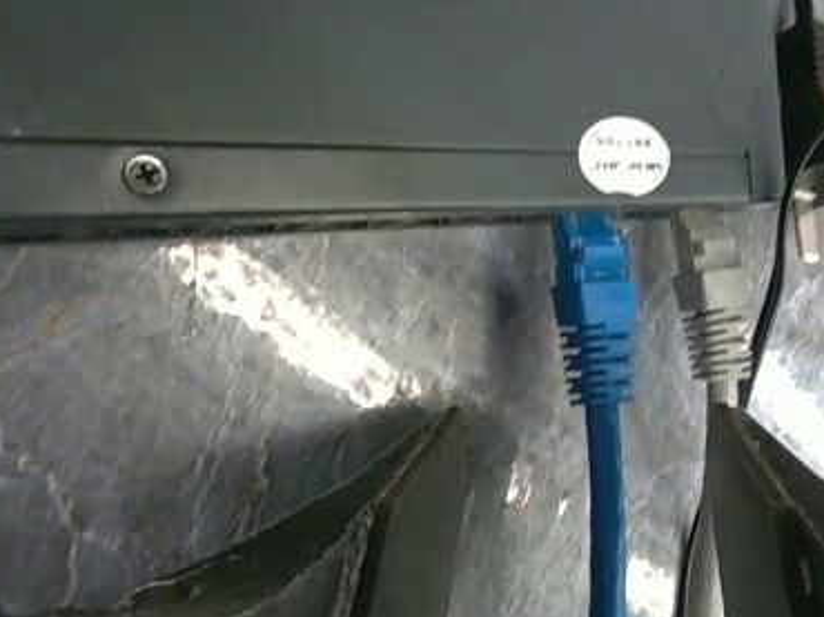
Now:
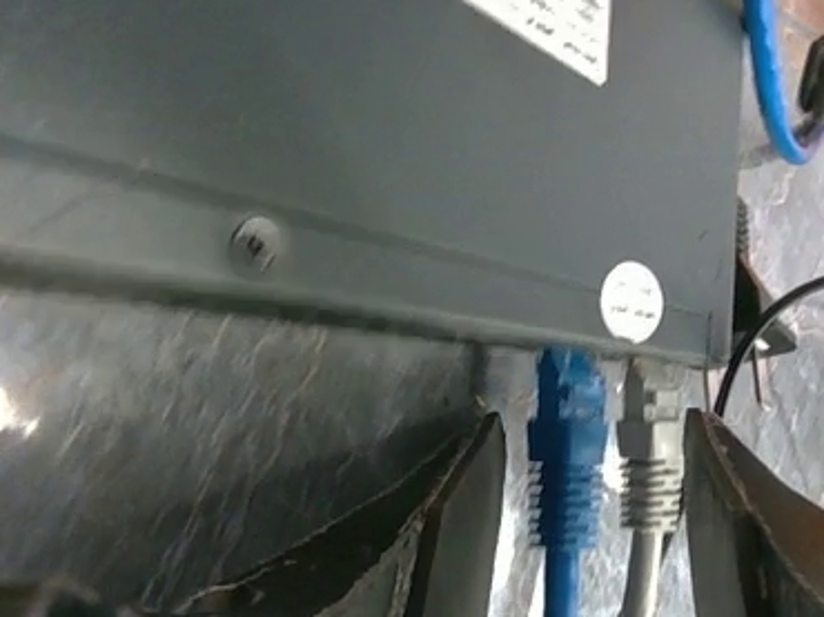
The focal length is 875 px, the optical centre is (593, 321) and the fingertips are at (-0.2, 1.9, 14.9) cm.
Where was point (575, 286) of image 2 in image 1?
[541, 152]
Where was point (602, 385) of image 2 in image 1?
[623, 244]
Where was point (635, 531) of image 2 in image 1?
[707, 381]
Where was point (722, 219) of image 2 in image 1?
[753, 50]
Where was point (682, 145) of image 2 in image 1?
out of view
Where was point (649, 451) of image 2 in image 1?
[702, 301]
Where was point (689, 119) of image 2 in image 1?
out of view
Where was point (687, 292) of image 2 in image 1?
[705, 135]
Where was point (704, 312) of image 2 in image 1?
[737, 152]
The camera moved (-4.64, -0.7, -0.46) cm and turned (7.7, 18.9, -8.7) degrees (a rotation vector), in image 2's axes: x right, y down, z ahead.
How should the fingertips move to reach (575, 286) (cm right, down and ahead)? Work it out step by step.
Match in image 1: (541, 152)
Lens distortion: small
Without the rotation = (541, 152) rotated by (-7.7, -18.9, 8.7) degrees = (258, 235)
Disparity in x = 258 - 575 = -317 px
Pixels from centre = 258 - 593 = -335 px
Depth = (focal length * move right - pixels from centre * move ahead) / disparity = (875 * (-4.64) - (-335) * (-0.46)) / (-317) = (-4060 - 154.1) / (-317) = -4214.1 / (-317) = 13.3 cm
Right of the camera = (x - centre x) * depth / focal length = (575 - 593) * 13.3 / 875 = -0.3 cm
Down from the camera = (y - centre y) * depth / focal length = (286 - 321) * 13.3 / 875 = -0.5 cm
Offset = (right, down, depth) - fingertips = (-0.3, -0.5, 13.3) - (-0.2, 1.9, 14.9) = (-0.1, -2.4, -1.6) cm
Would closing now pinch that exact spot? no
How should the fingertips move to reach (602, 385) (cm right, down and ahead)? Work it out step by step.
Match in image 1: (623, 244)
Lens distortion: small
Without the rotation = (623, 244) rotated by (-7.7, -18.9, 8.7) degrees = (330, 345)
Disparity in x = 330 - 602 = -272 px
Pixels from centre = 330 - 593 = -263 px
Depth = (focal length * move right - pixels from centre * move ahead) / disparity = (875 * (-4.64) - (-263) * (-0.46)) / (-272) = (-4060 - 120.98) / (-272) = -4180.98 / (-272) = 15.4 cm
Right of the camera = (x - centre x) * depth / focal length = (602 - 593) * 15.4 / 875 = 0.2 cm
Down from the camera = (y - centre y) * depth / focal length = (385 - 321) * 15.4 / 875 = 1.1 cm
Offset = (right, down, depth) - fingertips = (0.2, 1.1, 15.4) - (-0.2, 1.9, 14.9) = (0.4, -0.8, 0.5) cm
Would closing now pinch that exact spot? maybe
